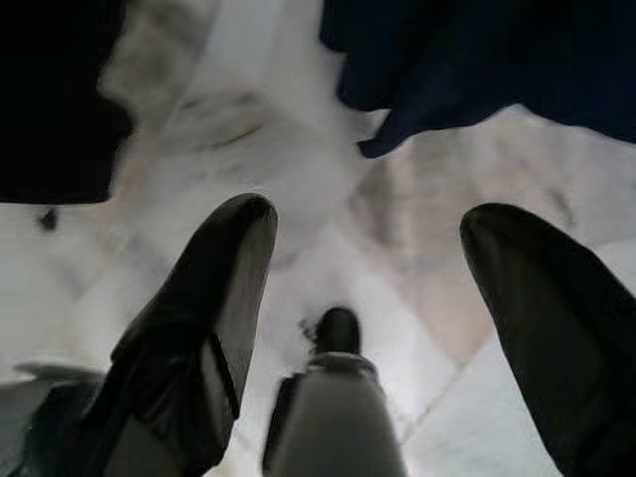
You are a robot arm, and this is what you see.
please estimate depth for the point at column 565, row 218 62.9 centimeters
please estimate depth for the point at column 418, row 277 62.8 centimeters
Quick check: how far is the point at column 418, row 277 from the point at column 446, row 432? 24.2 centimeters
Let me know the depth of the point at column 389, row 217. 63.6 centimeters
How far away from the viewer does the point at column 298, row 211 sit? 64.2 centimeters
Distance from the point at column 360, row 291 to the point at column 298, row 211? 16.0 centimeters
